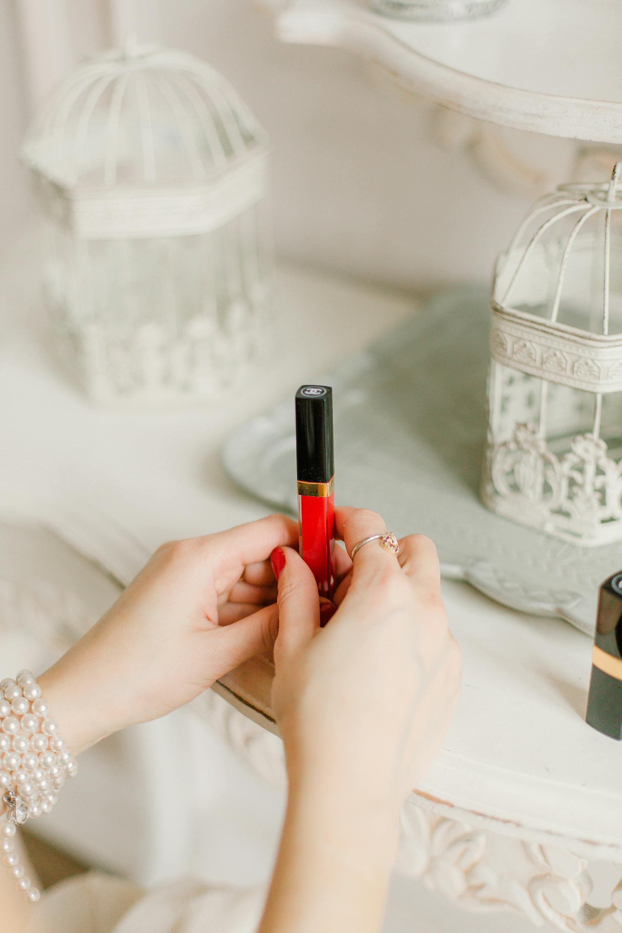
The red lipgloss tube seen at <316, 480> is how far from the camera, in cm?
58.6 cm.

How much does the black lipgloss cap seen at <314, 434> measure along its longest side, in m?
0.042 m.

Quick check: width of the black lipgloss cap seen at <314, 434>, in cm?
1.6 cm.

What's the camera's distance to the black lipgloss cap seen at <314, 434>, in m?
0.565 m.

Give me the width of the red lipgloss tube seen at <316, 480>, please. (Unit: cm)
1.6 cm.

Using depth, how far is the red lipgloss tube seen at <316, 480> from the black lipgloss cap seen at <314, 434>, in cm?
3.0 cm.

